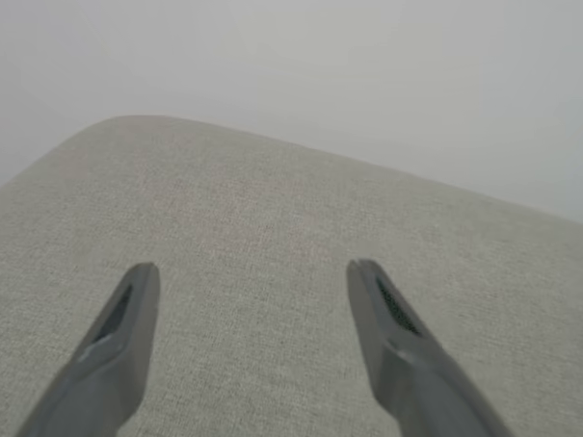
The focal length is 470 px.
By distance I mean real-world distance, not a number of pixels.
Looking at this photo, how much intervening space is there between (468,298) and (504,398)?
75 millimetres

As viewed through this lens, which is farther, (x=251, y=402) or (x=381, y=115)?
(x=381, y=115)

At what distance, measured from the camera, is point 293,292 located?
0.297 metres

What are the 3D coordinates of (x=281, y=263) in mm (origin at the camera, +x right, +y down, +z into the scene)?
(-7, 30, 317)

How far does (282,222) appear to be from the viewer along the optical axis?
356 millimetres

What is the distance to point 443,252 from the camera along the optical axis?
36.4cm

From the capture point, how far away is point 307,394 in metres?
0.244

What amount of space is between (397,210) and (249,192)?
0.125 metres

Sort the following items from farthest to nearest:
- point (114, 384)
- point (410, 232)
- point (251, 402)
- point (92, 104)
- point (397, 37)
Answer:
point (92, 104) > point (397, 37) > point (410, 232) > point (251, 402) > point (114, 384)

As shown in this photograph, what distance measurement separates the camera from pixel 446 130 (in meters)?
0.621

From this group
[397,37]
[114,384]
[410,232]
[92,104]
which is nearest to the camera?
[114,384]

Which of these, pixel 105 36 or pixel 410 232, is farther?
pixel 105 36

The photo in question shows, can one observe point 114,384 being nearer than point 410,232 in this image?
Yes

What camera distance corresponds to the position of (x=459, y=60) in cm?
57.0

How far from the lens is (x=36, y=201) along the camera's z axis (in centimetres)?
33.1

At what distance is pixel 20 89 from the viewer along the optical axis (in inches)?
26.44

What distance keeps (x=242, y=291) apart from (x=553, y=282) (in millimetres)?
227

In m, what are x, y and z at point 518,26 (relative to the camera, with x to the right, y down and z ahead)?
(0.253, -0.215, 0.540)

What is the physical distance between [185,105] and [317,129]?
186 millimetres

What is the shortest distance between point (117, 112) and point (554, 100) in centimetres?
57.4

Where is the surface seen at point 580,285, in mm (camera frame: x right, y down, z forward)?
(209, 48, 358)

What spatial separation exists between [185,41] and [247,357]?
1.552ft

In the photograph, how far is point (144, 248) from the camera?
0.306m
